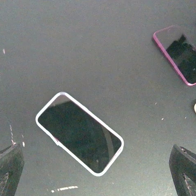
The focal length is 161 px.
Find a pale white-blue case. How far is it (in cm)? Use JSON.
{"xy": [79, 132], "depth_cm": 27.9}
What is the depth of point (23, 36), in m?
0.362
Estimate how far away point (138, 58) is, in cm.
35.4
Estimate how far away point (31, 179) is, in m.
0.259
